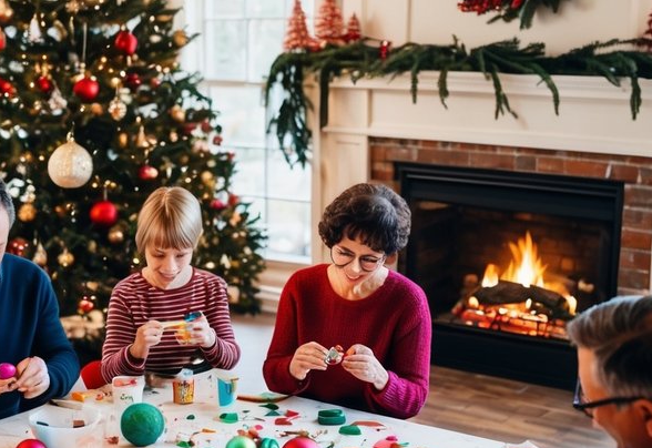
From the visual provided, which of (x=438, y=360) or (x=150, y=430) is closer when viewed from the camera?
(x=150, y=430)

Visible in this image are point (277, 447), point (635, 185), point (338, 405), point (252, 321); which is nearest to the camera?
point (277, 447)

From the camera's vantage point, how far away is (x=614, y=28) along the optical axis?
4608mm

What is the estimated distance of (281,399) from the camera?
2503mm

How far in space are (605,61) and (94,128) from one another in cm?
209

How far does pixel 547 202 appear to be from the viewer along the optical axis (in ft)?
15.9

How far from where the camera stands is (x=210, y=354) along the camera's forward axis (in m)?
2.72

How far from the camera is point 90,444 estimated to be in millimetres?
2057

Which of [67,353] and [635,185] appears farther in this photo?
[635,185]

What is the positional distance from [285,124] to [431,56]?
32.2 inches

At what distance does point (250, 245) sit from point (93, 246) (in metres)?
1.05

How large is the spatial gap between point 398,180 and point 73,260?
1.56m

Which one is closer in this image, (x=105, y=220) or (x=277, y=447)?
(x=277, y=447)

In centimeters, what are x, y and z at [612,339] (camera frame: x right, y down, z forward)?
(40, 16, 162)

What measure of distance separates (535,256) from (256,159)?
166cm

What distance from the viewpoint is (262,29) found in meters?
5.88

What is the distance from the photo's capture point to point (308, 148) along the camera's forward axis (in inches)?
214

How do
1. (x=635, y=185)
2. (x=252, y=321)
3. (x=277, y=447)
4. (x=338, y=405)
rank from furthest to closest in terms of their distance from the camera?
(x=252, y=321) → (x=635, y=185) → (x=338, y=405) → (x=277, y=447)

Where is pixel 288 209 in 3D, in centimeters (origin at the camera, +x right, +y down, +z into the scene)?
(-20, -8, 597)

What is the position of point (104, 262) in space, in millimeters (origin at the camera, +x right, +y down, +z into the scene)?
(-954, 165, 4742)

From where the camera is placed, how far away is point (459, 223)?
531cm

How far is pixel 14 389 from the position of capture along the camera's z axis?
235cm

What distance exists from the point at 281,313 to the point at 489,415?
199 centimetres
